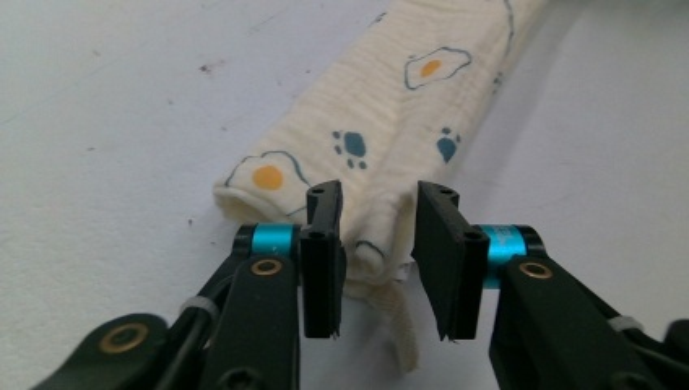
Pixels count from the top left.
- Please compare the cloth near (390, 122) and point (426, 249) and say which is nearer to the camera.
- Point (426, 249).
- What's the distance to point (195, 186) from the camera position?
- Around 14.2 centimetres.
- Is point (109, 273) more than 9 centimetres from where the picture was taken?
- Yes.
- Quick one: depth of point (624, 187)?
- Around 15.7 centimetres.
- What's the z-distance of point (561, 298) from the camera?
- Around 6.1 centimetres.
